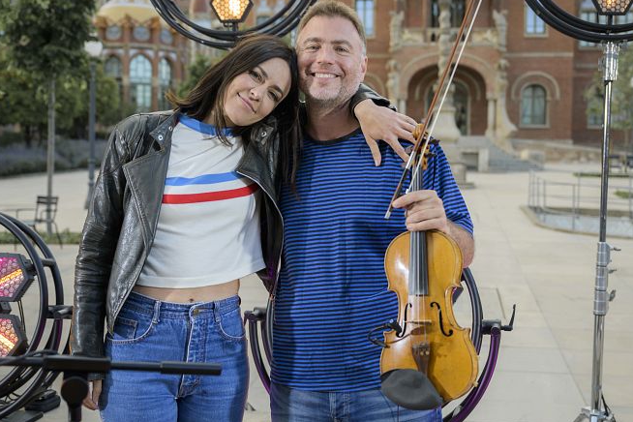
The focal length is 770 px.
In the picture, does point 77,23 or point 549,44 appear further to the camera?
point 549,44

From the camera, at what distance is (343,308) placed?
2315 millimetres

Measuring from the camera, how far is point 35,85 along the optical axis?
1349 cm

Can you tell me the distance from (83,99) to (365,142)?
136 ft

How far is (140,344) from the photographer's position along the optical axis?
2.28 meters

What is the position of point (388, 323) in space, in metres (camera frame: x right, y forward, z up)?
(0.20, 2.13, -0.31)

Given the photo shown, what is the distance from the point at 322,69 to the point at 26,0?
9.52 m

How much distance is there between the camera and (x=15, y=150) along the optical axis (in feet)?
115

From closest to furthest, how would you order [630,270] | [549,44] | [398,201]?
[398,201]
[630,270]
[549,44]

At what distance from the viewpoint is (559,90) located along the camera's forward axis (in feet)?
134

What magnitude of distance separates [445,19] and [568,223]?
48.2ft

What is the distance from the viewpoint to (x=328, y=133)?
2.50 meters

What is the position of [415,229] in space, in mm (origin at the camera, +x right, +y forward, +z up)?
(272, 2107, -52)

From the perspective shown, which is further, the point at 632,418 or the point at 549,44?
the point at 549,44

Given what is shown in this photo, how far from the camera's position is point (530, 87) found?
4130 cm

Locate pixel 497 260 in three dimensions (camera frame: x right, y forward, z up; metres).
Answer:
(2.48, 10.51, -0.68)

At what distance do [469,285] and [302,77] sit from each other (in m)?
1.32

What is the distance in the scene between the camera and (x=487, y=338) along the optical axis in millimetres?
7121

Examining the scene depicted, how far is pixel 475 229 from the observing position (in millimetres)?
13352

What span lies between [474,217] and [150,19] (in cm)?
5389

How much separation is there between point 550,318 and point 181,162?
18.7 feet

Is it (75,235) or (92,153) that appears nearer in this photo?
(75,235)

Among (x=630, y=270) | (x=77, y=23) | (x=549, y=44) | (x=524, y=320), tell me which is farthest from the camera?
(x=549, y=44)
